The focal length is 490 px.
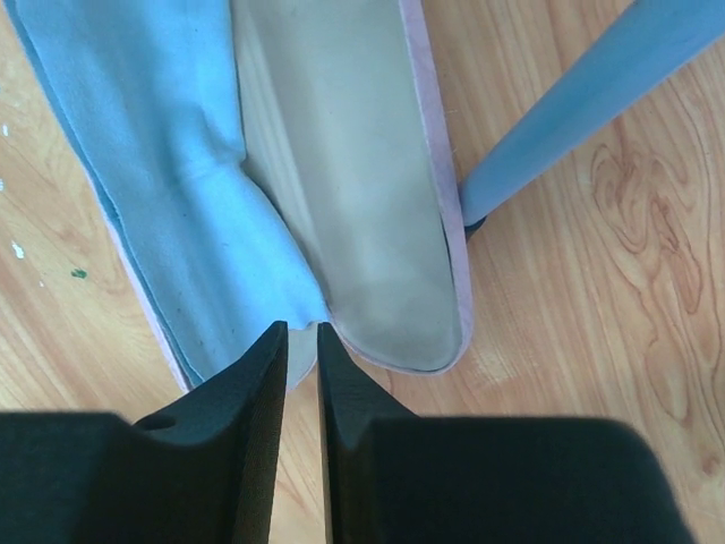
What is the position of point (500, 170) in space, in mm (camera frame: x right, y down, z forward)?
(35, -26, 127)

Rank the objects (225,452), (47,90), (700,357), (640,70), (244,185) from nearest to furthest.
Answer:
1. (225,452)
2. (640,70)
3. (47,90)
4. (244,185)
5. (700,357)

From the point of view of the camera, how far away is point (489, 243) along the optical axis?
0.640ft

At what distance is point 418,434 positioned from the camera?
1.32 inches

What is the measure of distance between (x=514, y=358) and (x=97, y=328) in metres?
0.176

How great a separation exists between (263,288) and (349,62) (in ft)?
0.270

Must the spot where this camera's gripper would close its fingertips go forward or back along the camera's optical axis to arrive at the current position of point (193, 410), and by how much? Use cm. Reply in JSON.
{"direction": "back", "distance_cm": 6.9}

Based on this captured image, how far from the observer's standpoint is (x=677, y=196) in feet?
0.637

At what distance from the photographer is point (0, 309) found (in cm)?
19.0

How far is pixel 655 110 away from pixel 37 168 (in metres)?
0.228

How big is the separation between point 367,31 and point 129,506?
0.494 feet

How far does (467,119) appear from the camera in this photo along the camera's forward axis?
0.179 metres

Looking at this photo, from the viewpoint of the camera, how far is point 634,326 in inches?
8.31

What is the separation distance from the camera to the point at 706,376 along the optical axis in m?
0.221

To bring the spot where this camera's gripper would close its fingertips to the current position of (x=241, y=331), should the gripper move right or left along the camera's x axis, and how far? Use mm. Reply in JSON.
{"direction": "left", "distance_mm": 24}

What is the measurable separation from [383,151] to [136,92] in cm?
8.0

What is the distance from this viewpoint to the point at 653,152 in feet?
0.616

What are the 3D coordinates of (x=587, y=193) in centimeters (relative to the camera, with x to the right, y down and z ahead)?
(8.4, -3.0, 19.1)

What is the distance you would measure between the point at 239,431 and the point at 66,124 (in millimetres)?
102

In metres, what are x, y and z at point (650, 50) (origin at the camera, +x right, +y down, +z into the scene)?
(0.045, -0.034, 0.079)

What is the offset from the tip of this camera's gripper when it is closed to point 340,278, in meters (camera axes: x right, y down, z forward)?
(0.010, -0.016, 0.034)

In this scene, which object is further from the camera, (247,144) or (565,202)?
(565,202)

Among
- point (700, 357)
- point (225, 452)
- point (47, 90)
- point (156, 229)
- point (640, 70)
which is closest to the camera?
point (225, 452)

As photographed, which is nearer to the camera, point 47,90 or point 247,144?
point 47,90

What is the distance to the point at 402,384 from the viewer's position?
21.3cm

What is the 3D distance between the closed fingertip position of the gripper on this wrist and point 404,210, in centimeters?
5.3

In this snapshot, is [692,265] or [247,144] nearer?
[247,144]
